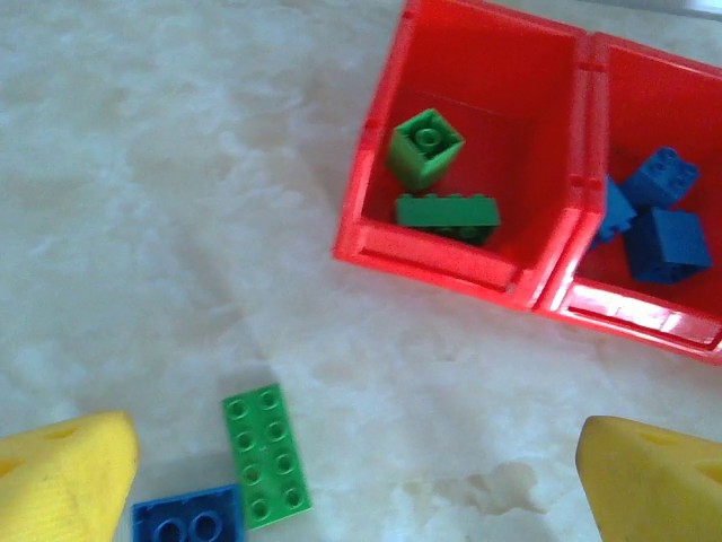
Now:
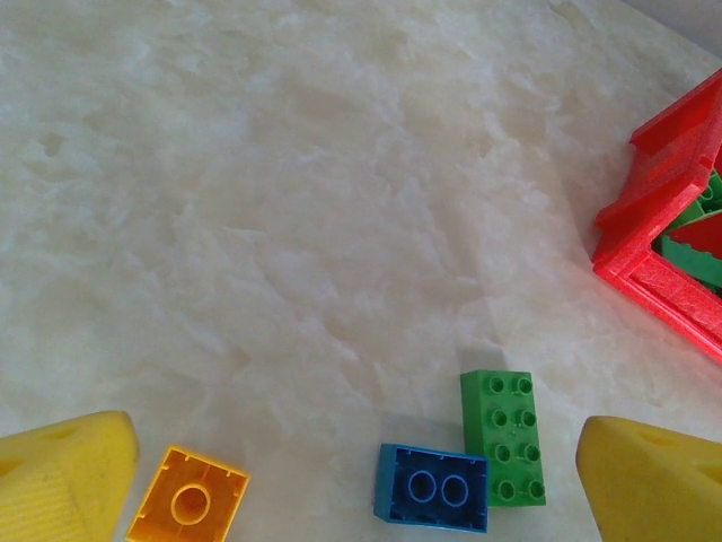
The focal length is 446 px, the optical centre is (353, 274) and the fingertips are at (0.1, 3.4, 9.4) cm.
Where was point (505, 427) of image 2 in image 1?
[253, 447]
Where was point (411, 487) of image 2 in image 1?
[159, 539]
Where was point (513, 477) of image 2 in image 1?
[266, 494]
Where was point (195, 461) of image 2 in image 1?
out of view
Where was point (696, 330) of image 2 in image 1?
[459, 278]
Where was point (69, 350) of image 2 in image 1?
out of view
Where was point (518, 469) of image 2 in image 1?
[270, 484]
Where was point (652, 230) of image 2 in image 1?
[355, 204]
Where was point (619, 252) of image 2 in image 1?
[342, 231]
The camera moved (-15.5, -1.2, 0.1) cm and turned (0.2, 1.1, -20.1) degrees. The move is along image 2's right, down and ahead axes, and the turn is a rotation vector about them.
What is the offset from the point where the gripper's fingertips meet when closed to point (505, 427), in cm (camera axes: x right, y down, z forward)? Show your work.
Match in image 1: (253, 447)
Lens distortion: small
Without the rotation = (253, 447) rotated by (-0.2, -1.1, 20.1) degrees = (190, 403)
Parallax in x = 190 - 505 = -315 px
Pixels from centre = 190 - 353 = -163 px
Depth = (focal length * move right - pixels from centre * move ahead) / parallax = (446 * (-15.5) - (-163) * 0.1) / (-315) = (-6913 - (-16.3)) / (-315) = -6896.7 / (-315) = 21.9 cm
Right of the camera ≈ 7.6 cm
Down from the camera ≈ 7.6 cm
Offset = (right, down, depth) - fingertips = (7.6, 7.6, 21.9) - (0.1, 3.4, 9.4) = (7.5, 4.2, 12.5) cm
Between the fingers? no
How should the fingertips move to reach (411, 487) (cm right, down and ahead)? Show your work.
Match in image 1: (159, 539)
Lens distortion: small
Without the rotation = (159, 539) rotated by (-0.2, -1.1, 20.1) degrees = (68, 458)
Parallax in x = 68 - 411 = -343 px
Pixels from centre = 68 - 353 = -285 px
Depth = (focal length * move right - pixels from centre * move ahead) / parallax = (446 * (-15.5) - (-285) * 0.1) / (-343) = (-6913 - (-28.5)) / (-343) = -6884.5 / (-343) = 20.1 cm
Right of the camera = (x - centre x) * depth / focal length = (411 - 353) * 20.1 / 446 = 2.6 cm
Down from the camera = (y - centre y) * depth / focal length = (487 - 274) * 20.1 / 446 = 9.6 cm
Offset = (right, down, depth) - fingertips = (2.6, 9.6, 20.1) - (0.1, 3.4, 9.4) = (2.5, 6.2, 10.7) cm
Between the fingers? no
